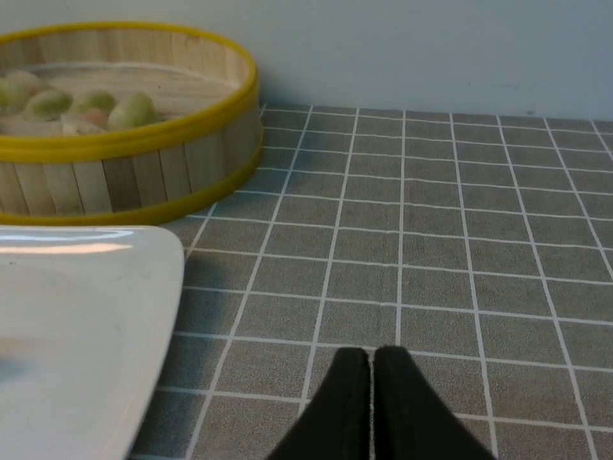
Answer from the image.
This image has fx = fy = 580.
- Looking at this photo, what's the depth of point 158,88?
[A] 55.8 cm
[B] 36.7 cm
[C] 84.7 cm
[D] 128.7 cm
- [A] 55.8 cm
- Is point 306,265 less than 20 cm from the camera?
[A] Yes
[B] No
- [B] No
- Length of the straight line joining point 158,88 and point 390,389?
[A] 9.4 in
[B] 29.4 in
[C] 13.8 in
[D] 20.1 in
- [D] 20.1 in
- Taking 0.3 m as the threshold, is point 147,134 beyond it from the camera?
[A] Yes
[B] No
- [A] Yes
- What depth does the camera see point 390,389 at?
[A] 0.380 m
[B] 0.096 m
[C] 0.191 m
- [B] 0.096 m
